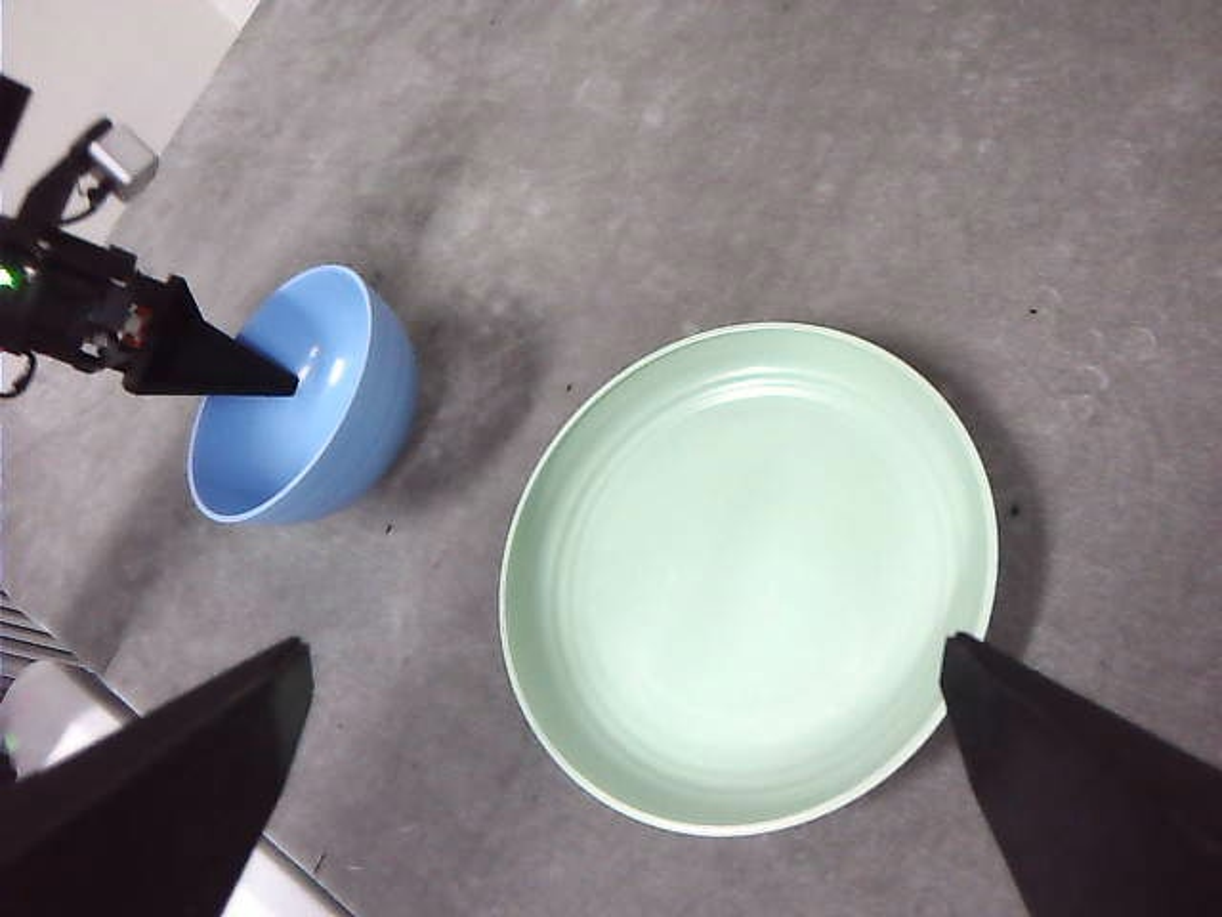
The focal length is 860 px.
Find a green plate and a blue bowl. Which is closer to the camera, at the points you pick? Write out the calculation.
Green plate: pixel (745, 572), depth ≈ 34.5 cm
Blue bowl: pixel (316, 404), depth ≈ 48.6 cm
Depths: 34.5 < 48.6
Answer: green plate
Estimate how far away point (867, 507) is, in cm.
33.4
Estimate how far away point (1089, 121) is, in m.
0.358
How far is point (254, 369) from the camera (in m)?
0.461
